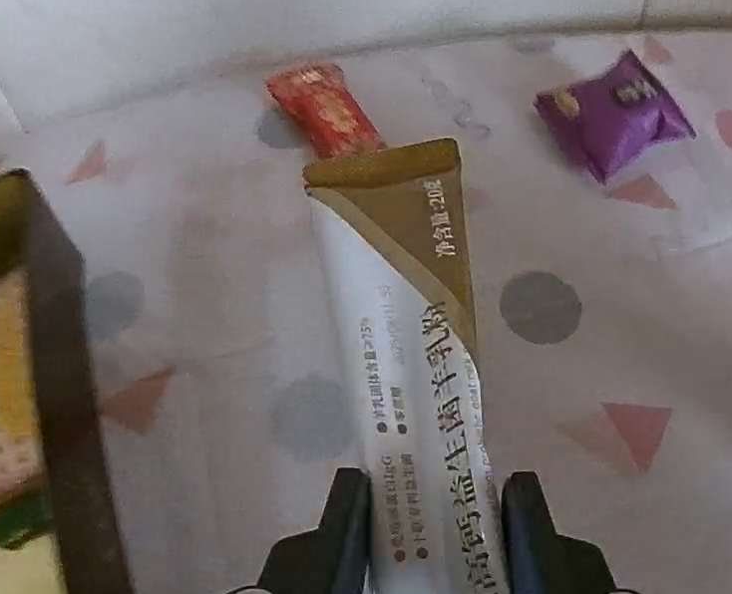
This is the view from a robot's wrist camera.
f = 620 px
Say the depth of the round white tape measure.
not in the image

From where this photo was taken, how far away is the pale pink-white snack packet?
not found

Find the distance between the long white-and-gold foil sachet and the camera.
about 4.8in

